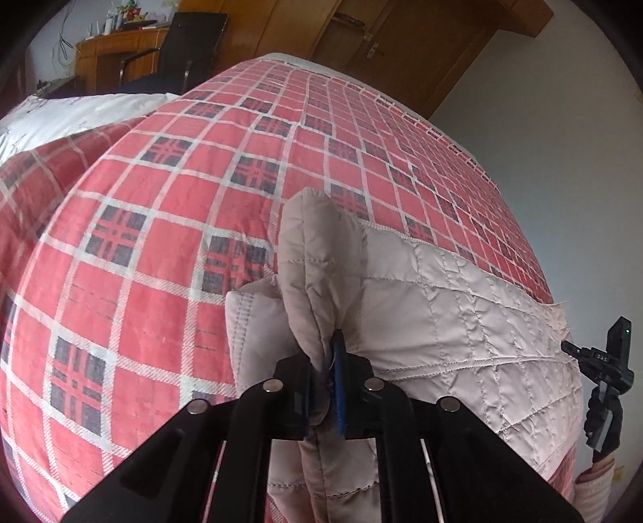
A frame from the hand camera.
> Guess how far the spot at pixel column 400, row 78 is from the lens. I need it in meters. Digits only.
1.697
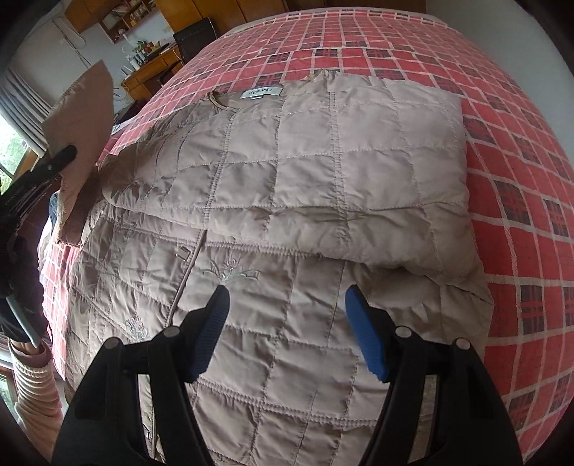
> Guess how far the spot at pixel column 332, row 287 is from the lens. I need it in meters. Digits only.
0.137
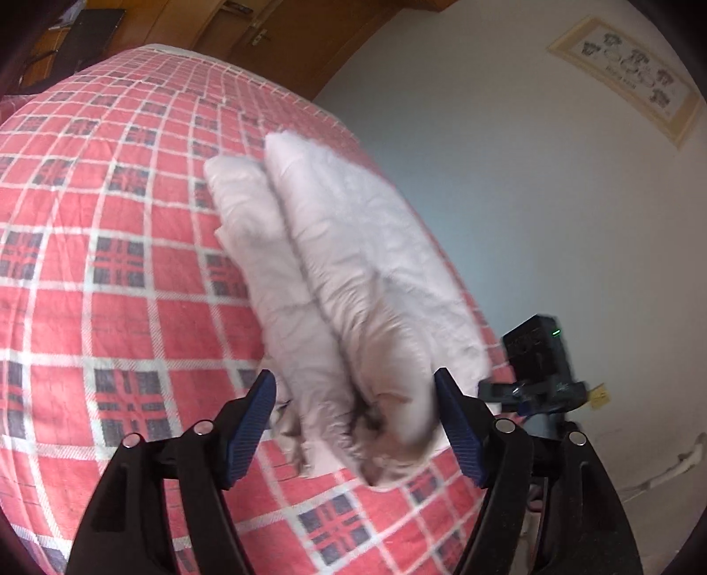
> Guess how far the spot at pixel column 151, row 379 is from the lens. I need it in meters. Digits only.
0.122
